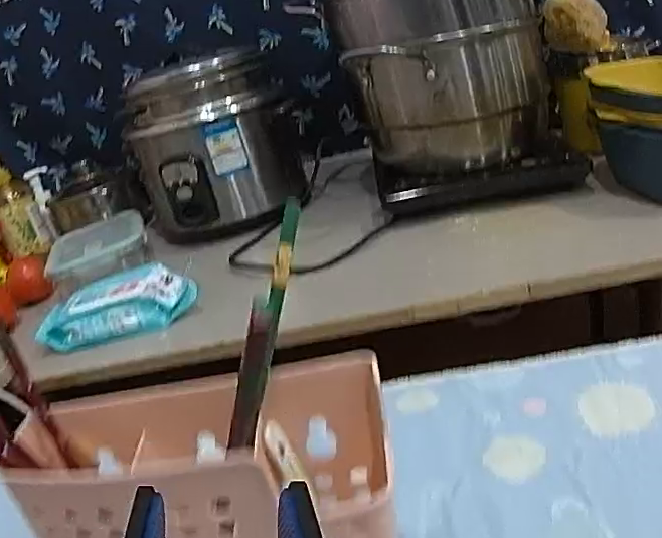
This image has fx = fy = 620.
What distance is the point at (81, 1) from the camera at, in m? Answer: It's about 1.019 m away.
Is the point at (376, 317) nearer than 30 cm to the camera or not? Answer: No
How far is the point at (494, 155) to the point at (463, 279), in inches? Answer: 8.8 in
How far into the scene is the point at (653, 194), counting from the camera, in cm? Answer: Roughly 67.3 cm from the viewpoint.
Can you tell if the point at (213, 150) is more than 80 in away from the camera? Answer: No
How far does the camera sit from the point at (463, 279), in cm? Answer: It's roughly 61.3 cm from the lens.
